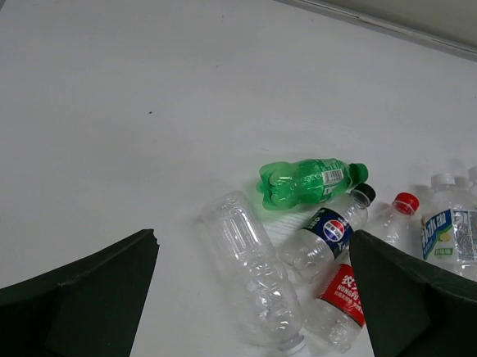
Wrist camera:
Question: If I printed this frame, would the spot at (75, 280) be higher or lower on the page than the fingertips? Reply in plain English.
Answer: In the frame, the spot at (75, 280) appears lower than the fingertips.

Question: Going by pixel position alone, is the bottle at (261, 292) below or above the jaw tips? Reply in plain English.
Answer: In the photo, the bottle at (261, 292) is below the jaw tips.

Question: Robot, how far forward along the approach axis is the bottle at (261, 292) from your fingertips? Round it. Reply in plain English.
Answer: The bottle at (261, 292) is 8 cm ahead.

